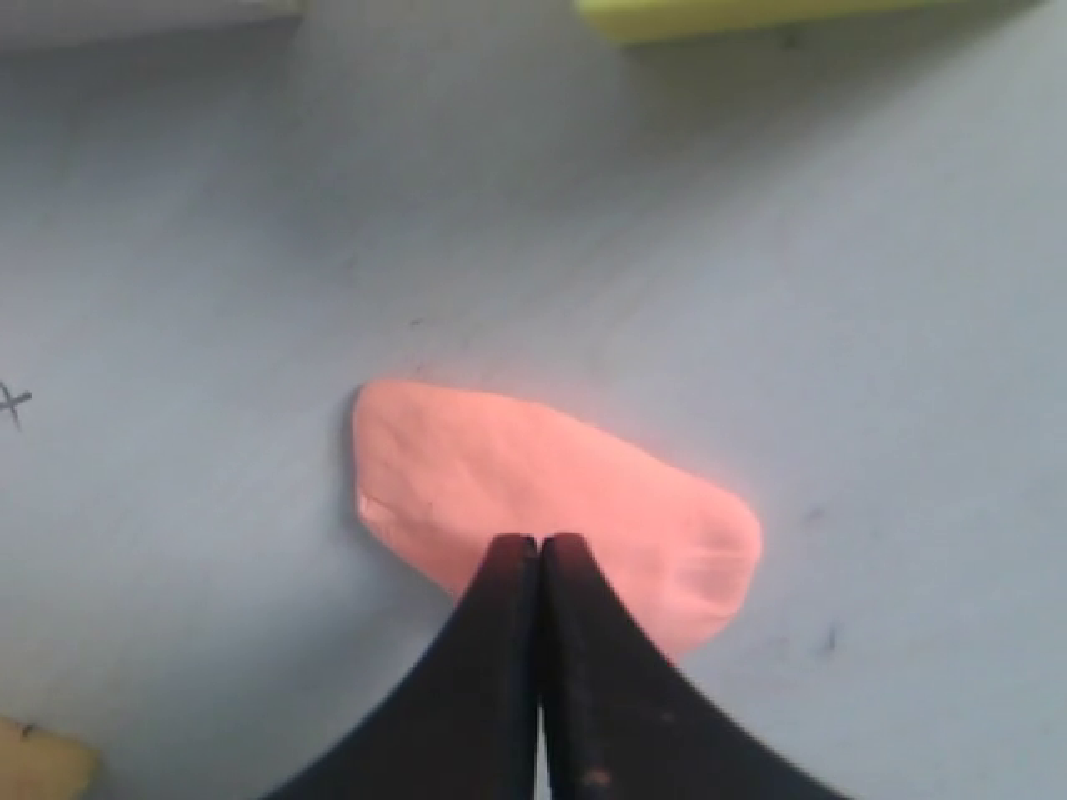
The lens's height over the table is 0.132 metres.
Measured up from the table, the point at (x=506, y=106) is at 0.000 metres.
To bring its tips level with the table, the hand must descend 0.029 metres.
